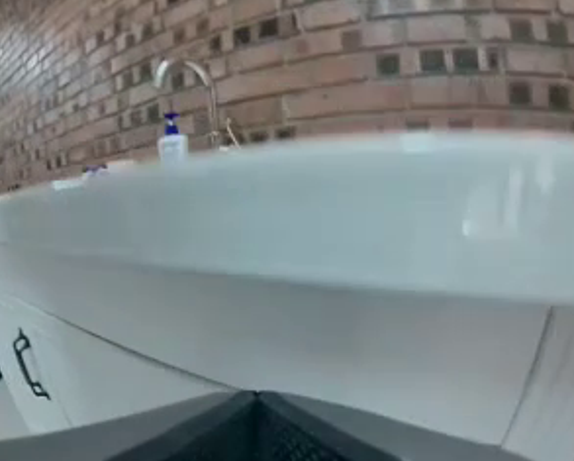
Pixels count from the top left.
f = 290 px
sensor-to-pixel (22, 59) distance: 95.3cm
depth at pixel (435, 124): 50.9cm
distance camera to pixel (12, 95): 102.7cm
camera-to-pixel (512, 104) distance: 45.1cm
